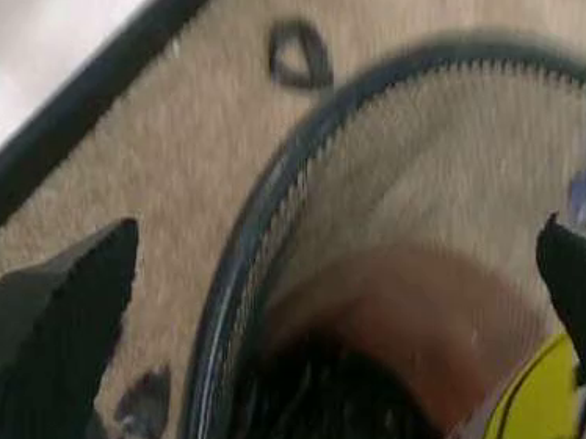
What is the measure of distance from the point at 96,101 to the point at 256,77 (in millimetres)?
155

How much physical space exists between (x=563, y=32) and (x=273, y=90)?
0.383 metres

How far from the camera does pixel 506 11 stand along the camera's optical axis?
0.616 metres

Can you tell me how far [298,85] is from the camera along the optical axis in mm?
504

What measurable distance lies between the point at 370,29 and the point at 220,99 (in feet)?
0.605

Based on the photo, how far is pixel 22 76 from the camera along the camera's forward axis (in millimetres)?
322

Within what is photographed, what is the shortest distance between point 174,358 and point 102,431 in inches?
2.51

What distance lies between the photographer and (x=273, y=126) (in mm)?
482

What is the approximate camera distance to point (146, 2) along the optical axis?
397 millimetres

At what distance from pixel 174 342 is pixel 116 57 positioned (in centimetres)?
17.2

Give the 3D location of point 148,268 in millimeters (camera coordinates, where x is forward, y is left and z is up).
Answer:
(408, 116, -30)

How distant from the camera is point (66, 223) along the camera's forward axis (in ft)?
1.312

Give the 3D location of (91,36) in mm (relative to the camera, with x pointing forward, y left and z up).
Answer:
(361, 142, 96)

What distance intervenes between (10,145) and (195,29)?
20.3 centimetres

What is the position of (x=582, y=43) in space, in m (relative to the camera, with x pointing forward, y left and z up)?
(0.625, -0.354, 0.162)

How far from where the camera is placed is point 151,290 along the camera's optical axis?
40.3 centimetres

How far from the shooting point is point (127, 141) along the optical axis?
1.437 feet

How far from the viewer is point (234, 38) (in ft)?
1.642
